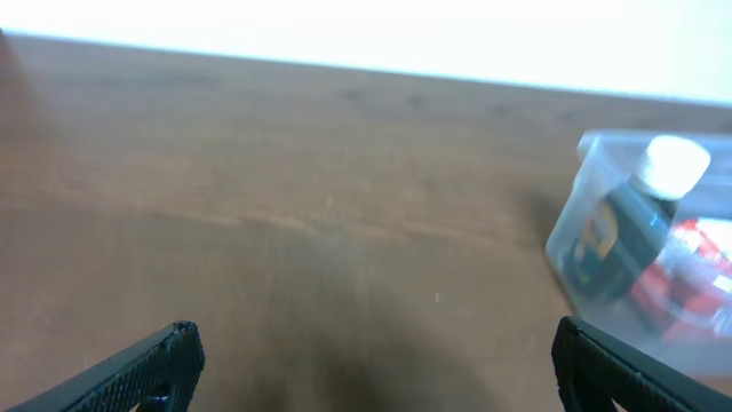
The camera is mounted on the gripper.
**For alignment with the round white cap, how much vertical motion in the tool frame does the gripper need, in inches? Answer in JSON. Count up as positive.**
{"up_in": 0.2}

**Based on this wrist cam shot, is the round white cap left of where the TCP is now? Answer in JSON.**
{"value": false}

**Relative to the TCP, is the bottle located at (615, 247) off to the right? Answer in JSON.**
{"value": true}

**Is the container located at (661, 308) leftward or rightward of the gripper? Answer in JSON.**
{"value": "right"}

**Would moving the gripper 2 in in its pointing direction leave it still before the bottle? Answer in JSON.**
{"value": true}

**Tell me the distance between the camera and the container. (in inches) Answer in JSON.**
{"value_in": 7.7}

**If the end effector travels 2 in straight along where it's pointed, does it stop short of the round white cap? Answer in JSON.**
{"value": true}

